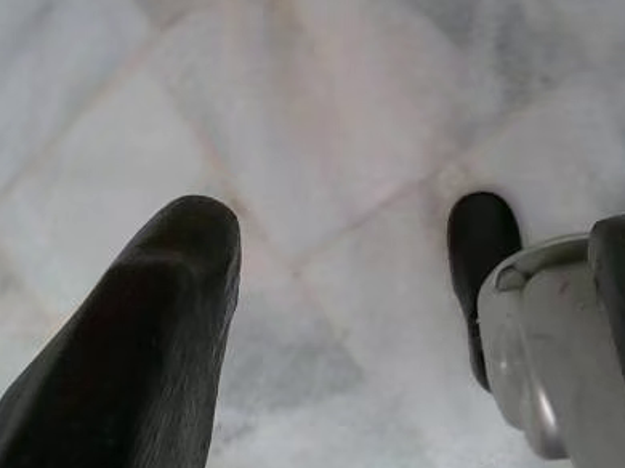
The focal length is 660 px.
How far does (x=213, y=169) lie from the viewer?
657 millimetres

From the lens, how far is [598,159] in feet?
1.94

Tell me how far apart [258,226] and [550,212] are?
0.28 metres

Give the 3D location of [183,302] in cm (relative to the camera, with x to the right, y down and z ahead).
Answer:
(-1.4, 0.7, 7.4)

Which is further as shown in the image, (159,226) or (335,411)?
(335,411)

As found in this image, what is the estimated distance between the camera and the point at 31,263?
0.70 m

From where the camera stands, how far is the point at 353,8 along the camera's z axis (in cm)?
61.5

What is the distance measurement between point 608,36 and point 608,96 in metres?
0.06

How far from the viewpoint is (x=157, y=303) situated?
2.84 inches

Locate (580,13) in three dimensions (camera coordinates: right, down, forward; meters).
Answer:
(0.250, -0.206, 0.579)

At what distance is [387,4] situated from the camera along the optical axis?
609mm

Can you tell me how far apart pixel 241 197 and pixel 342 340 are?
17.2cm

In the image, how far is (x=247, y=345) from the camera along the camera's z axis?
2.190 ft

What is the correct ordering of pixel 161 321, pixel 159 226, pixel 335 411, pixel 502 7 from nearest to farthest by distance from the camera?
pixel 161 321 < pixel 159 226 < pixel 502 7 < pixel 335 411

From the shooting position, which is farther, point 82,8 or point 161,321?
point 82,8

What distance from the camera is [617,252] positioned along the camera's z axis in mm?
89

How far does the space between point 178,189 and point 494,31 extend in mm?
345

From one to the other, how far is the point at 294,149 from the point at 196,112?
10.5 cm

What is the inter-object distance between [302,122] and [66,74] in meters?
0.25

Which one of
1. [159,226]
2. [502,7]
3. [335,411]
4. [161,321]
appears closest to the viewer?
[161,321]

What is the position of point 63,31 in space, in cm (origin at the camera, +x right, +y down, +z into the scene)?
(-25.2, -20.6, 67.2)

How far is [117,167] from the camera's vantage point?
2.215 ft

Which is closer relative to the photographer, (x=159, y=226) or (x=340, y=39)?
(x=159, y=226)
